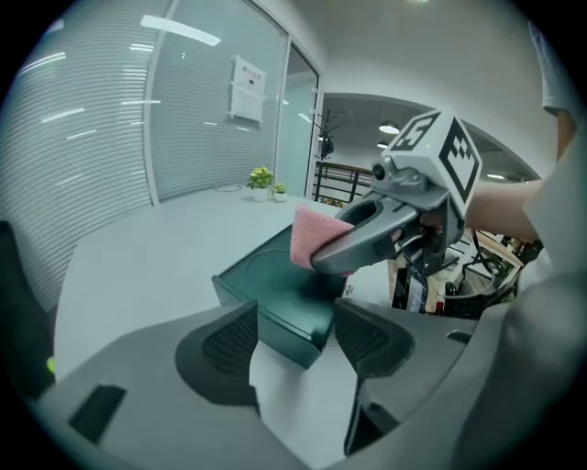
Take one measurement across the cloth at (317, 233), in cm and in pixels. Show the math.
Physical span ≈ 5.7 cm
Endpoints: (303, 268), (326, 214)
Apparent span = √((326 − 303)² + (268 − 214)²) = 59 px
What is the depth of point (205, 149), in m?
0.668
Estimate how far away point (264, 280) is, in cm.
15.6
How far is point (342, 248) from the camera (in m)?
0.110
